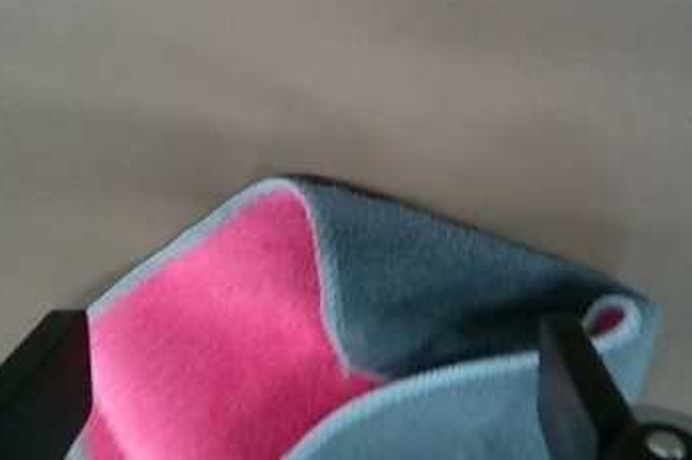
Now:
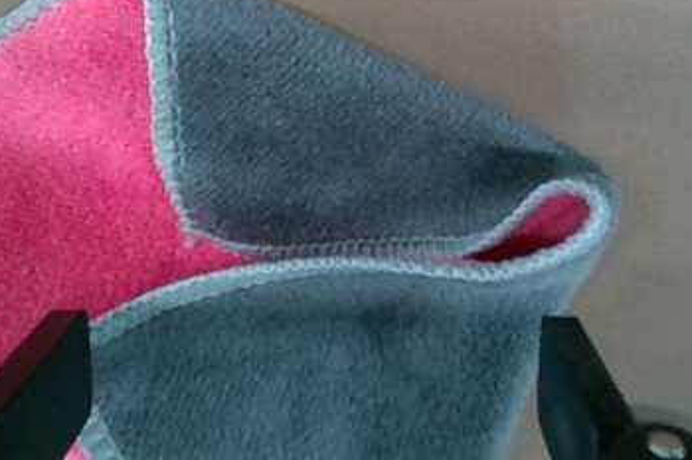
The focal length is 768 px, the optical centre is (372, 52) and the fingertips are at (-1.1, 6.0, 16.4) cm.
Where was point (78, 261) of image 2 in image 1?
[268, 396]
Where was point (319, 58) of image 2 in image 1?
[434, 246]
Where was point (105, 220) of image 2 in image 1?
[282, 361]
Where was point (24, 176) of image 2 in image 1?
[223, 336]
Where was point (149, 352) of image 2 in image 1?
out of view
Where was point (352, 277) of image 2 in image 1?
[463, 387]
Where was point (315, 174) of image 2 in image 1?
[435, 322]
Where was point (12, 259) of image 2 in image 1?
[225, 402]
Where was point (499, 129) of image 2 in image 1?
[569, 280]
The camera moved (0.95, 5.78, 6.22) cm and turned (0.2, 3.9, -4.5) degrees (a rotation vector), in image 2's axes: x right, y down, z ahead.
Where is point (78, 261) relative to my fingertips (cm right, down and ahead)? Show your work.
In image 1: (268, 396)
Lens distortion: small
Without the rotation = (268, 396) rotated by (-0.2, -3.9, 4.5) degrees = (187, 392)
Shift in y = 392 - 261 = 131 px
Pixels from centre = 392 - 52 = 340 px
Depth = (focal length * move down - pixels from centre * move ahead) / shift = (768 * 5.78 - 340 * 6.22) / 131 = (4439.04 - 2114.8) / 131 = 2324.24 / 131 = 17.7 cm
Right of the camera = (x - centre x) * depth / focal length = (78 - 372) * 17.7 / 768 = -6.8 cm
Down from the camera = (y - centre y) * depth / focal length = (261 - 52) * 17.7 / 768 = 4.8 cm
Offset = (right, down, depth) - fingertips = (-6.8, 4.8, 17.7) - (-1.1, 6.0, 16.4) = (-5.7, -1.2, 1.3) cm
Is that point where the fingertips would close? no
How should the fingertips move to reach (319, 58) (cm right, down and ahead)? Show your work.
In image 1: (434, 246)
Lens distortion: small
Without the rotation = (434, 246) rotated by (-0.2, -3.9, 4.5) degrees = (366, 251)
Shift in y = 251 - 58 = 193 px
Pixels from centre = 251 - 52 = 199 px
Depth = (focal length * move down - pixels from centre * move ahead) / shift = (768 * 5.78 - 199 * 6.22) / 193 = (4439.04 - 1237.78) / 193 = 3201.26 / 193 = 16.6 cm
Right of the camera = (x - centre x) * depth / focal length = (319 - 372) * 16.6 / 768 = -1.1 cm
Down from the camera = (y - centre y) * depth / focal length = (58 - 52) * 16.6 / 768 = 0.1 cm
Offset = (right, down, depth) - fingertips = (-1.1, 0.1, 16.6) - (-1.1, 6.0, 16.4) = (0.0, -5.9, 0.2) cm
Is that point where the fingertips would close? no
